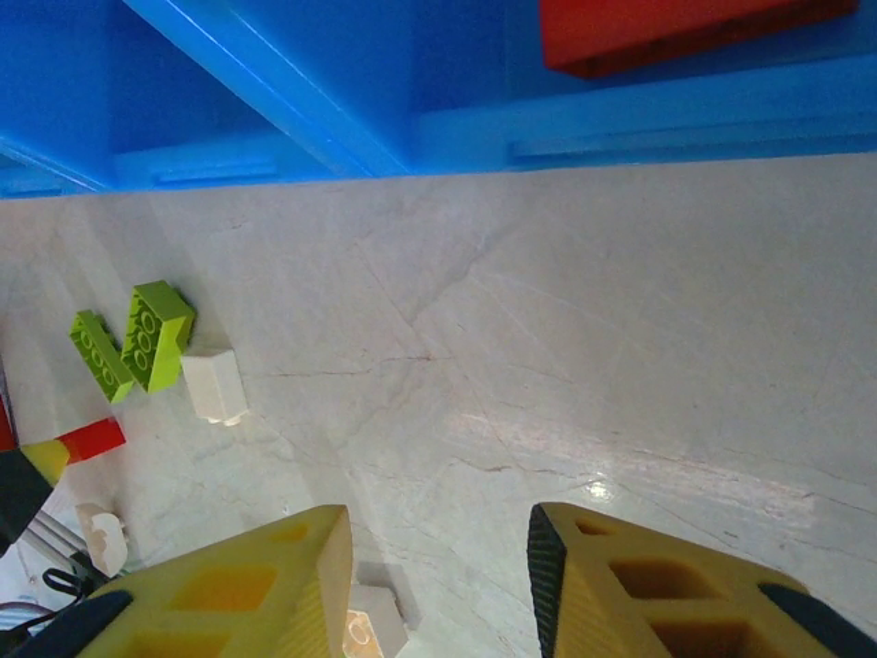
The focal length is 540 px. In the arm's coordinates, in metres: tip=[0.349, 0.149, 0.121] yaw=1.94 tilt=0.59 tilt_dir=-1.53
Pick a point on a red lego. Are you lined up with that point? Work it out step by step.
Red lego: pixel (592, 37)
Spot straight below the gripper: (614, 357)
Error right in the image ≈ -0.002 m
Error up in the image ≈ 0.090 m
Image right, in the arm's axes = (cos(yaw), sin(yaw)) = (cos(1.94), sin(1.94)) = (-0.361, 0.933)
Image up, in the arm's axes = (-sin(yaw), cos(yaw)) = (-0.933, -0.361)
Move = error right * image right + error up * image up = -0.002 * (-0.361, 0.933) + 0.090 * (-0.933, -0.361) = (-0.083, -0.034) m
Goal = tip + move = (0.349, 0.149) + (-0.083, -0.034) = (0.266, 0.115) m
Distance to move = sqrt((-0.083)^2 + (-0.034)^2) = 0.090 m
Lined up (within 0.02 m)? 0.090 >= 0.02, so no
